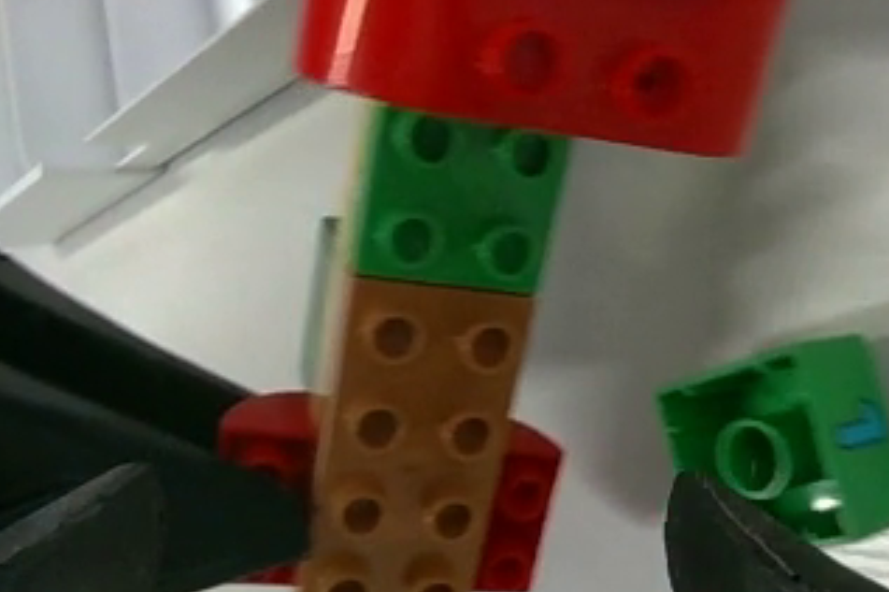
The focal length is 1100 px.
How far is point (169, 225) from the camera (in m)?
0.386
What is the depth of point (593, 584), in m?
0.242
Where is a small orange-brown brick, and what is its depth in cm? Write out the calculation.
Location: (410, 455)
Edges: (321, 437), (498, 471)
Size in the image = √((498 − 321)² + (471 − 437)²) = 180 px
Physical size ≈ 3.0 cm
Distance = focal length × physical size / size in the image = 1100 × 3.0 / 180 = 18.3 cm
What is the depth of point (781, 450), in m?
0.174
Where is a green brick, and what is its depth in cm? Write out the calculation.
Location: (455, 209)
Edges: (360, 188), (551, 219)
Size in the image = √((551 − 360)² + (219 − 188)²) = 193 px
Physical size ≈ 2.9 cm
Distance = focal length × physical size / size in the image = 1100 × 2.9 / 193 = 16.5 cm
